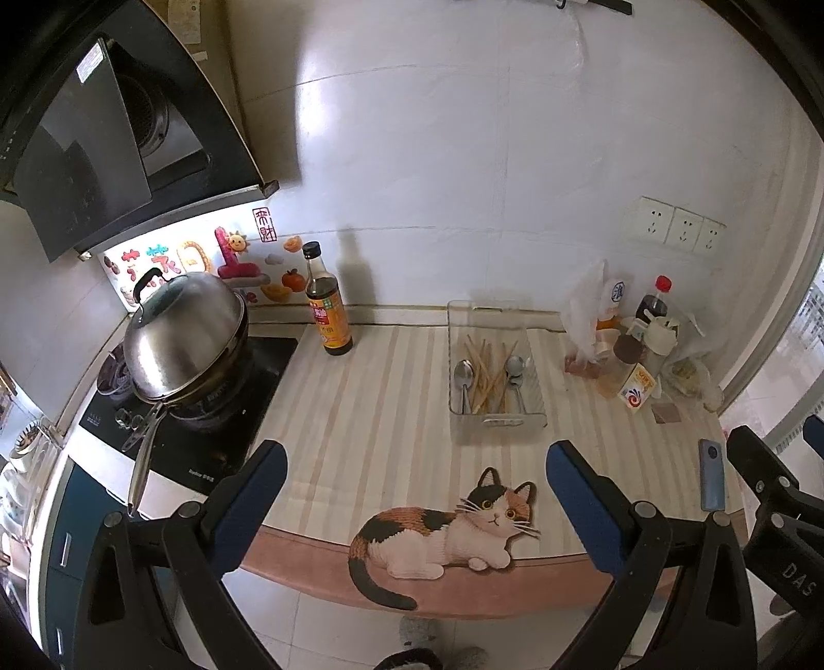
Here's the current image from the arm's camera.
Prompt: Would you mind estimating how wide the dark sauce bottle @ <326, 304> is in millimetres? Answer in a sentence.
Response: The width across the dark sauce bottle @ <326, 304> works out to 63 millimetres.

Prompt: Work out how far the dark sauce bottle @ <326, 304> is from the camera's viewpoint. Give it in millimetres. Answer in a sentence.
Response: Relative to the camera, the dark sauce bottle @ <326, 304> sits at a depth of 560 millimetres.

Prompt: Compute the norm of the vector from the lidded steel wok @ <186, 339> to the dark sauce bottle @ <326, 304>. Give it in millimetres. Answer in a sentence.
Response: The vector from the lidded steel wok @ <186, 339> to the dark sauce bottle @ <326, 304> has a length of 265 millimetres.

